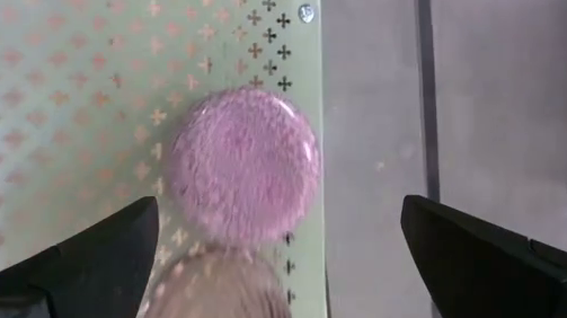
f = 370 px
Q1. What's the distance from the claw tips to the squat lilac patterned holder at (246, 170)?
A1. 3.7 centimeters

